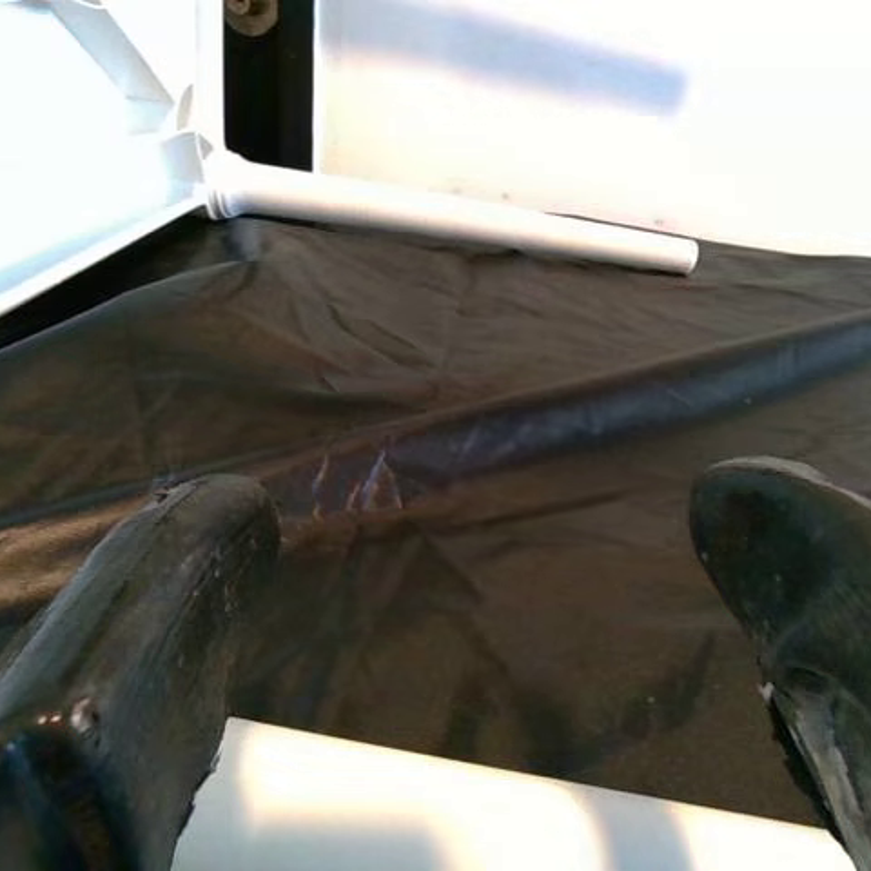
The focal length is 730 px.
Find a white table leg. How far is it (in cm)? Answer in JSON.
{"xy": [447, 216], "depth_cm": 54.9}
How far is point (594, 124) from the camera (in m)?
0.67
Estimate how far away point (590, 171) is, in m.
0.69
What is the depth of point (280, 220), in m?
0.57
